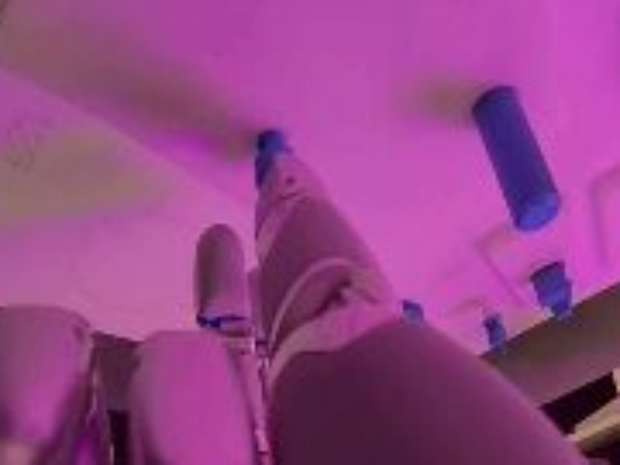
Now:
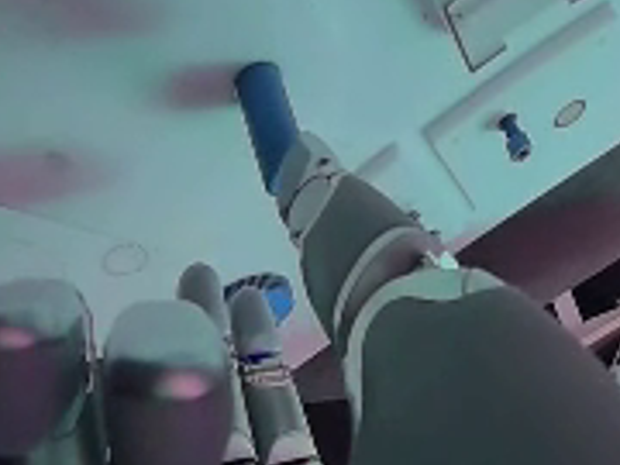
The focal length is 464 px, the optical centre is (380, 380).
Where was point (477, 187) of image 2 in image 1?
[616, 243]
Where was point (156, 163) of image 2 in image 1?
[359, 164]
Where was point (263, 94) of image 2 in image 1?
[513, 119]
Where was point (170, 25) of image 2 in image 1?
[431, 21]
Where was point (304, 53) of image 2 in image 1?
[531, 86]
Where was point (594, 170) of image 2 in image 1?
out of view
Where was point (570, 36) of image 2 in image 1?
out of view
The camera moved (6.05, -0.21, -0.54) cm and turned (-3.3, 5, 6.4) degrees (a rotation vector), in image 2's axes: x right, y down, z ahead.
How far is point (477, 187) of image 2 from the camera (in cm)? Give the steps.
Same point in image 1: (616, 243)
Lens distortion: too large to triangulate
Depth by eye ≈ 29.5 cm
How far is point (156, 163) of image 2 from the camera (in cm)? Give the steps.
Same point in image 1: (359, 164)
Lens distortion: too large to triangulate
Depth by eye ≈ 16.7 cm
